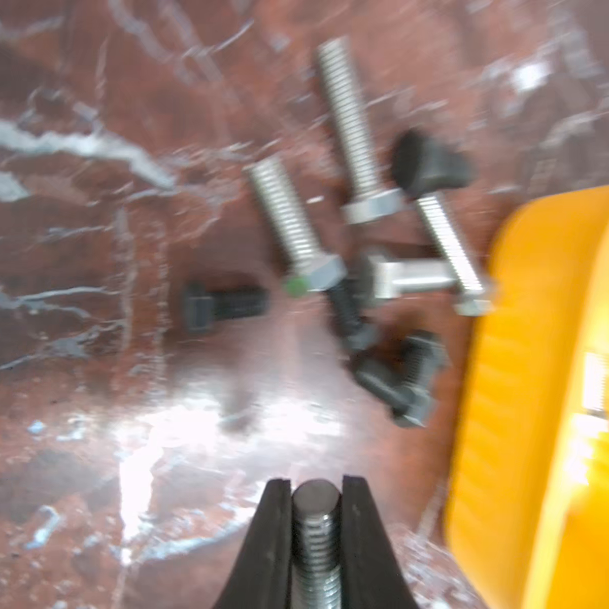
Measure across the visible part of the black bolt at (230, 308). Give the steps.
Real size ≈ 3.2 cm
Edge pixels: (182, 307), (265, 310)
Size in pixels = √((265 - 182)² + (310 - 307)²) = 83 px
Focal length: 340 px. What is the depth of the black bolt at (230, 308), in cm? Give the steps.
Distance = focal length · real size / size in pixels = 340 · 3.2 / 83 = 13.1 cm
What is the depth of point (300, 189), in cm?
14.5
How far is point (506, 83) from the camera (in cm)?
17.9
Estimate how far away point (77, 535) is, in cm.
13.2
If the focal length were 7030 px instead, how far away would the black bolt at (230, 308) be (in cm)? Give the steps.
Distance = focal length · real size / size in pixels = 7030 · 3.2 / 83 = 271.0 cm
